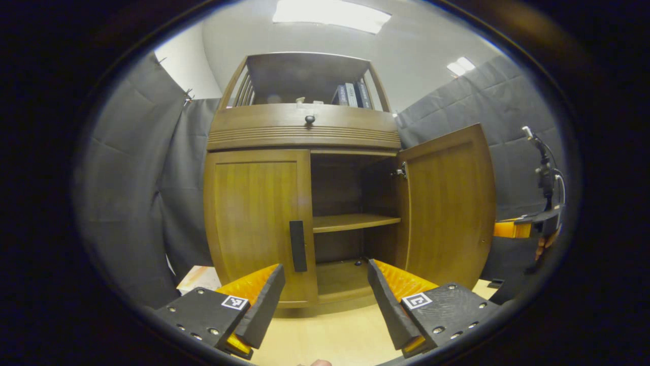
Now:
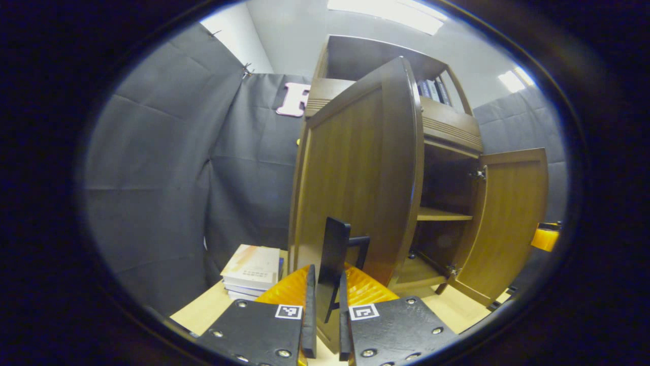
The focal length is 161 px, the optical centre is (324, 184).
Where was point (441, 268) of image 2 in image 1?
hidden
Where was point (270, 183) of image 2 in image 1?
hidden
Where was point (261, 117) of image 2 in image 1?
[199, 146]
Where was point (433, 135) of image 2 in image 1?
[329, 142]
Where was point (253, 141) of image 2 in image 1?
[192, 169]
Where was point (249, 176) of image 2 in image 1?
[193, 204]
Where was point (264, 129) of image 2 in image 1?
[200, 156]
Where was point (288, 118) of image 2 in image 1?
hidden
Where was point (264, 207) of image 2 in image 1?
hidden
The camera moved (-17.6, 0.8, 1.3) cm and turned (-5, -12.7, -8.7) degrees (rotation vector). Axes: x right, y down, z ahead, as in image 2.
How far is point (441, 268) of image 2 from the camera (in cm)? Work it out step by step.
Match in image 1: hidden, so can't triangulate
Depth ≈ 44.0 cm
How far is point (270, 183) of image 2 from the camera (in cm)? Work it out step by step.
Match in image 1: hidden, so can't triangulate
Depth ≈ 87.6 cm
